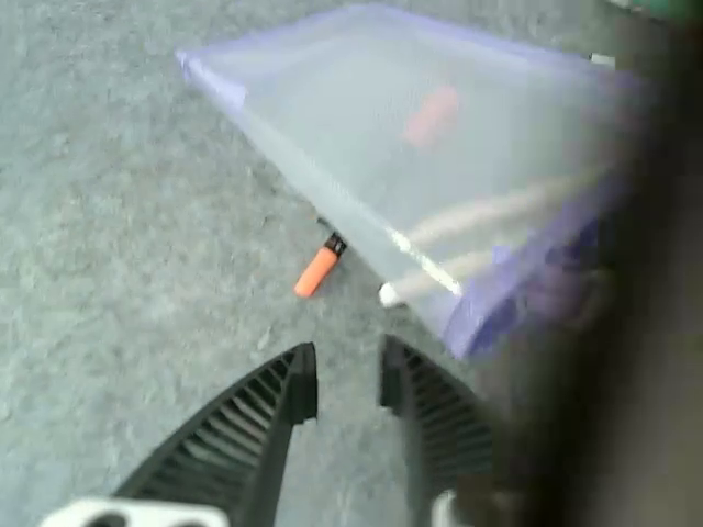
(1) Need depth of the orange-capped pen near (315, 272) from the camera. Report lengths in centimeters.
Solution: The depth is 20.4 centimeters.
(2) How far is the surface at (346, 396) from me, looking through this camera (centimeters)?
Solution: Looks like 21.2 centimeters.
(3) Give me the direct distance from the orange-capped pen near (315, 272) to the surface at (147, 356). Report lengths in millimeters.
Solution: Close to 81 millimeters.
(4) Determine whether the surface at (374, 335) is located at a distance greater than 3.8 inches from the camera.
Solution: Yes.
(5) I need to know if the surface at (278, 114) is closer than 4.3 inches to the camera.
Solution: No.
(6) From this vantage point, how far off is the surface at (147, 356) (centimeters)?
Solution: 21.3 centimeters.
